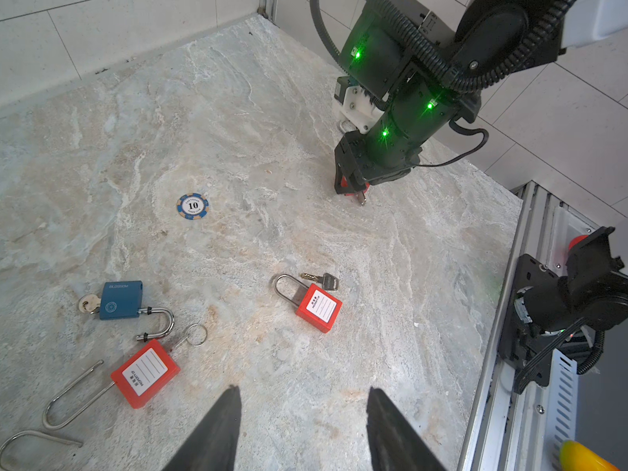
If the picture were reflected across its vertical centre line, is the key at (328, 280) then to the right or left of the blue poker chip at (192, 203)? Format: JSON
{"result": "left"}

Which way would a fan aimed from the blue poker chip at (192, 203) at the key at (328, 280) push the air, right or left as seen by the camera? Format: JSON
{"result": "right"}

